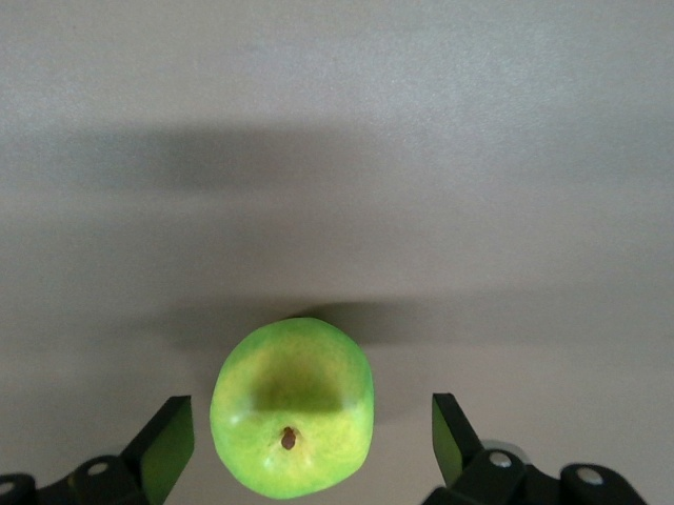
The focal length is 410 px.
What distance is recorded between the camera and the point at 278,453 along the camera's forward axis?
175 mm

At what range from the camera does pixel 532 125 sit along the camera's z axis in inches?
7.79

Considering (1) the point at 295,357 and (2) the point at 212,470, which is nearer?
(1) the point at 295,357

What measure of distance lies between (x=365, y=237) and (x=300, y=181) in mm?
44

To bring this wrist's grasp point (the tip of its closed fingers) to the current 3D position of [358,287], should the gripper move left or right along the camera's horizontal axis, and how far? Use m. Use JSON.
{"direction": "right", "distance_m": 0.021}

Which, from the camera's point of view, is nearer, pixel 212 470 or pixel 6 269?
pixel 6 269

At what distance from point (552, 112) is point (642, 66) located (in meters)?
0.044

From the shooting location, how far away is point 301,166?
0.204 metres

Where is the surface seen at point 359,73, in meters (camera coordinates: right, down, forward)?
(0.010, -0.085, 0.191)

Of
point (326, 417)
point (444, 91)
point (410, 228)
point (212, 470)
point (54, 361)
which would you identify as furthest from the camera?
point (212, 470)

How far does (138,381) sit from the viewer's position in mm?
241

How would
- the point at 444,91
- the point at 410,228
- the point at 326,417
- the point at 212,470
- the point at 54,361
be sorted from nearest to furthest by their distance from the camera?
1. the point at 326,417
2. the point at 444,91
3. the point at 410,228
4. the point at 54,361
5. the point at 212,470

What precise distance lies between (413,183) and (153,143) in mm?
131

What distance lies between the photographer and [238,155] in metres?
0.202

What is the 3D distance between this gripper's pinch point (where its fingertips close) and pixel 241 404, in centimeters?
3.1

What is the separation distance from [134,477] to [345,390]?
3.46 inches

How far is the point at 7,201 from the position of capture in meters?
0.208

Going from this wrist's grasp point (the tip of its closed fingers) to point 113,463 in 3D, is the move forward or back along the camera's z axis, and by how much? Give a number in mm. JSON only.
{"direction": "back", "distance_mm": 58}

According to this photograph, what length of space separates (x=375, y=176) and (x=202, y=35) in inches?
4.07

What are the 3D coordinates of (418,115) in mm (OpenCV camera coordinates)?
(38, -67, 196)

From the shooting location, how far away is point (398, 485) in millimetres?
265

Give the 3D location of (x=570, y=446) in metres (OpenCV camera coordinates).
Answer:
(0.147, 0.122, 0.256)

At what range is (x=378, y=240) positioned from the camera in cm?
21.5

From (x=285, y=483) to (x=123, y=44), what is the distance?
0.695ft

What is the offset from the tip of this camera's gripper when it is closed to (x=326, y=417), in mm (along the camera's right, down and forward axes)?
(6, 9, 7)

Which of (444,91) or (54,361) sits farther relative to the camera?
(54,361)

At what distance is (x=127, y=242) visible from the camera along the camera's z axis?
21.5 centimetres
